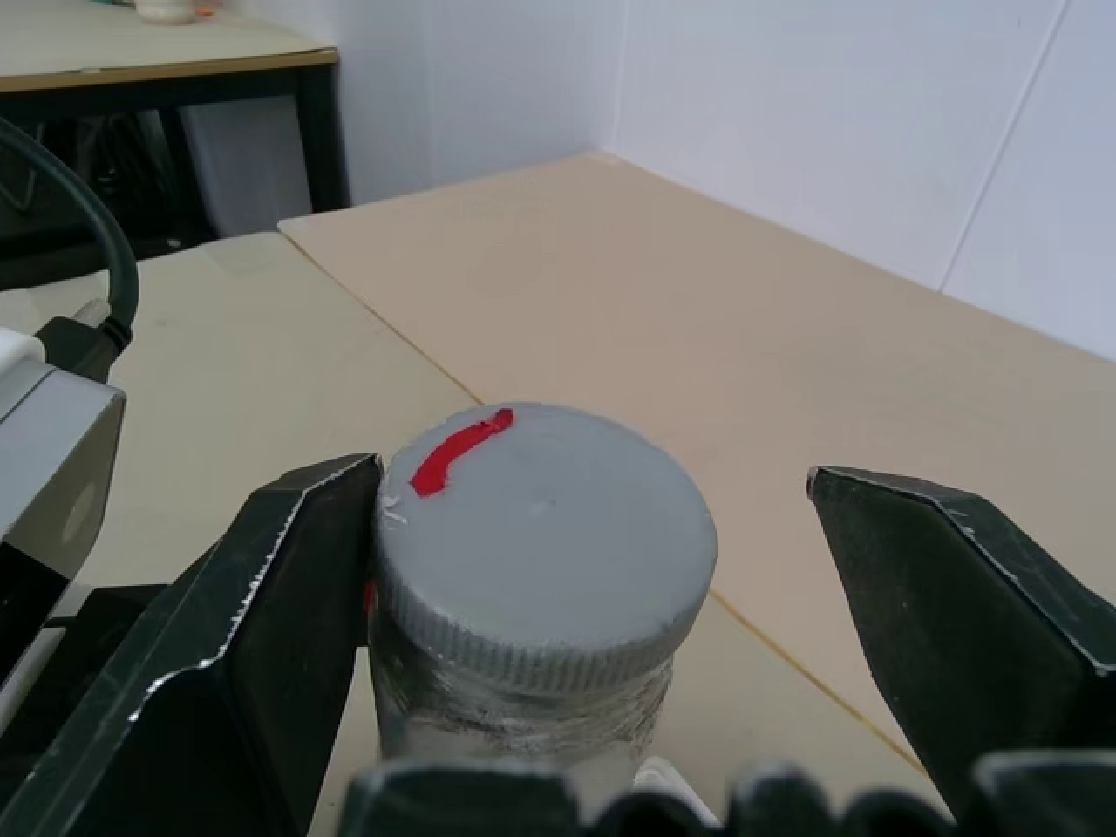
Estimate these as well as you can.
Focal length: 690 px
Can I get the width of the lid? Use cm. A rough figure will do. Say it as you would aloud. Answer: Four centimetres
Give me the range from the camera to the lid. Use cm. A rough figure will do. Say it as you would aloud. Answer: Eight centimetres
